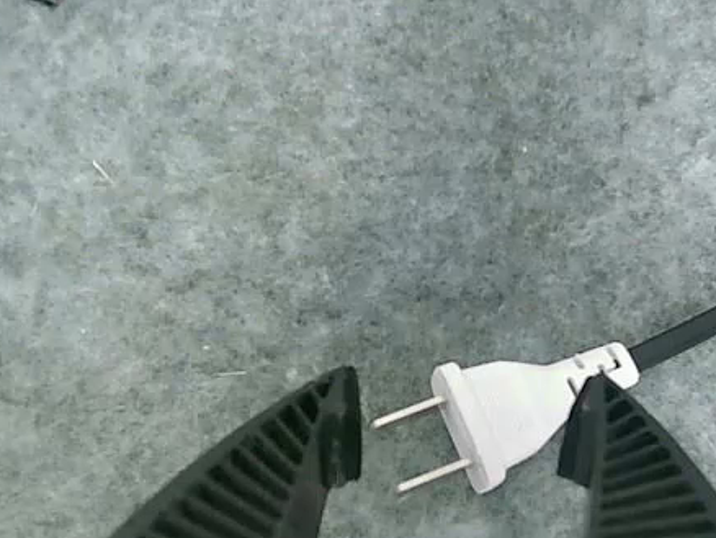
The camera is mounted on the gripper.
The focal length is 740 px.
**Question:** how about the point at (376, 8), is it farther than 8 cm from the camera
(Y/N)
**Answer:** Y

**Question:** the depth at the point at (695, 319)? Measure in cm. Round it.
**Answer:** 15 cm

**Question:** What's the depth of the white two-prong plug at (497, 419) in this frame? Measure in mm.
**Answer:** 140 mm

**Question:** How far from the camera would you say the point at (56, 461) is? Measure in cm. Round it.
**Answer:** 16 cm

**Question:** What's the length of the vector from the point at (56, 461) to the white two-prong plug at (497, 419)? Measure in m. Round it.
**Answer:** 0.09 m

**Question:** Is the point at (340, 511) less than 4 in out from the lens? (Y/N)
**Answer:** N

